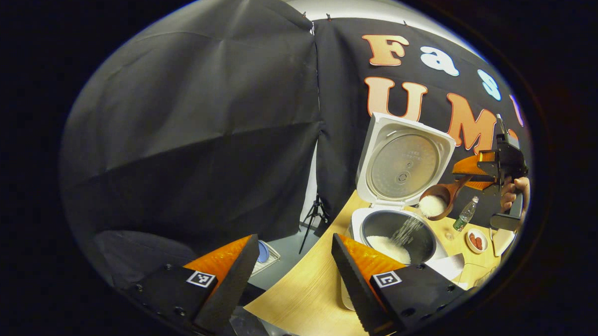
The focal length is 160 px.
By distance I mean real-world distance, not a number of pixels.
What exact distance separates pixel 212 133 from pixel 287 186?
0.653 meters

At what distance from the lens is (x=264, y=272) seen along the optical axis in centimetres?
106.3

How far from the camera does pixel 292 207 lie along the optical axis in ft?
4.099

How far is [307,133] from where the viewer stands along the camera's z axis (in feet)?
3.082

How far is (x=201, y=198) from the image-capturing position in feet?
1.440

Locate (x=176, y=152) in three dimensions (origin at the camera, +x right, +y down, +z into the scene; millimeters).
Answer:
(-311, -48, 316)

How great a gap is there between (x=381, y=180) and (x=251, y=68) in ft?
1.907

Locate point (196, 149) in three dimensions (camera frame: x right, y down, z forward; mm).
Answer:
(-281, -60, 369)

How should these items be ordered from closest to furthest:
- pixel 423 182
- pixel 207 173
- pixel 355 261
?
pixel 355 261, pixel 423 182, pixel 207 173

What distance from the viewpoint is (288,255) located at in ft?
4.267

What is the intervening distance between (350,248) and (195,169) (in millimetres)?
445

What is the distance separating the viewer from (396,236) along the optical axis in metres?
0.371

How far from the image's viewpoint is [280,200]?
0.983m

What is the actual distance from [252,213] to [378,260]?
2.402ft

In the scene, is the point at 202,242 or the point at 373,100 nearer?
the point at 202,242

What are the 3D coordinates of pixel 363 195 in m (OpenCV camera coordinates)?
(0.168, 0.080, 0.385)

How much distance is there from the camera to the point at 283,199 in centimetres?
102.6

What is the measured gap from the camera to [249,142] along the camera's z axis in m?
0.559

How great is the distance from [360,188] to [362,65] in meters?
0.872

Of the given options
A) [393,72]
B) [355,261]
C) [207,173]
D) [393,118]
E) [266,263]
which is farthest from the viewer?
[266,263]

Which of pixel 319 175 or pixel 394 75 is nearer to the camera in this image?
pixel 394 75

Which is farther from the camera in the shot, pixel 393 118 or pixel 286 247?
pixel 286 247

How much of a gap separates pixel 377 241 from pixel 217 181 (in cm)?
54.8
